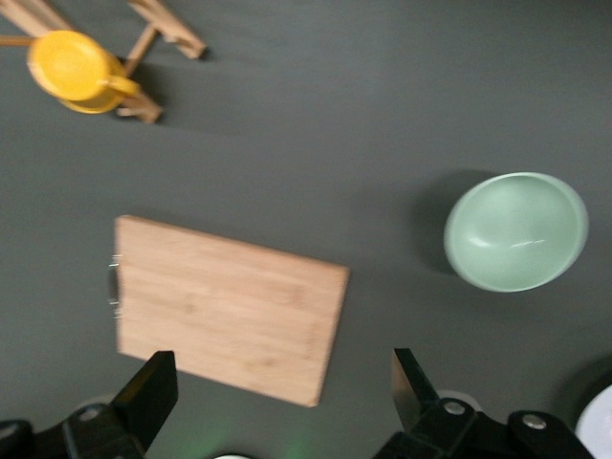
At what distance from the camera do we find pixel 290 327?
0.528 meters

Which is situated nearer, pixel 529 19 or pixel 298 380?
pixel 529 19

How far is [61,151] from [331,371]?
0.503 meters

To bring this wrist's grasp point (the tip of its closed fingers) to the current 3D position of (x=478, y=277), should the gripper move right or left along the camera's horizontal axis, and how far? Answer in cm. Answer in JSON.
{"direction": "right", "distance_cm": 20.5}

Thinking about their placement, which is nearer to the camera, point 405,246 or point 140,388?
point 140,388

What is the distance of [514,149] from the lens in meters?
0.414

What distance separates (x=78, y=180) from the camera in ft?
1.737

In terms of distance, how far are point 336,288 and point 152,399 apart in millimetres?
378

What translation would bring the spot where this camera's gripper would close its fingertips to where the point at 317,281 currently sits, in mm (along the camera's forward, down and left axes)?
(332, 2, -22)

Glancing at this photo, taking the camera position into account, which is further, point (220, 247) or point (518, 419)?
point (220, 247)

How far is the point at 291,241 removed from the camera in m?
0.500

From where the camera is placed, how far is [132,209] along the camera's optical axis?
52.9 cm

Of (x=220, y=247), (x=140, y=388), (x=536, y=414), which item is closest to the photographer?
(x=536, y=414)

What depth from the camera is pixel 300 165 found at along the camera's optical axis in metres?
0.465

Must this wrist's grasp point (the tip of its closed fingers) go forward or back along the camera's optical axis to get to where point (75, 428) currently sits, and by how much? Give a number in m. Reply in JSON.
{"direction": "back", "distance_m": 0.064}

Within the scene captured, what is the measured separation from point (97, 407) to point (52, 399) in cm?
76.2

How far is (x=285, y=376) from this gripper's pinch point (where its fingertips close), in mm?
424

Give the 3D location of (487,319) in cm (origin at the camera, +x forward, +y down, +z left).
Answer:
(48.5, 11.4, -23.5)

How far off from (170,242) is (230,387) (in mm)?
261

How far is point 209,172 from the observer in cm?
49.0

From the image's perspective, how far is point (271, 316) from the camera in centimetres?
52.7

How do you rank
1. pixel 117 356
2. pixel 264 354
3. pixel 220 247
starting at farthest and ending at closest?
pixel 117 356 → pixel 264 354 → pixel 220 247

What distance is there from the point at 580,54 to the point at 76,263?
71.2 cm

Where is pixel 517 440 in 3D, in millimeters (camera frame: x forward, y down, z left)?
(93, 52, -53)

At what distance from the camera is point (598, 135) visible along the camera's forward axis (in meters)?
0.395

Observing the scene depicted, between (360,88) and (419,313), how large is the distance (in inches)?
11.73

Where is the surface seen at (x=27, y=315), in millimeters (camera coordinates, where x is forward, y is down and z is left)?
(633, 141, 486)
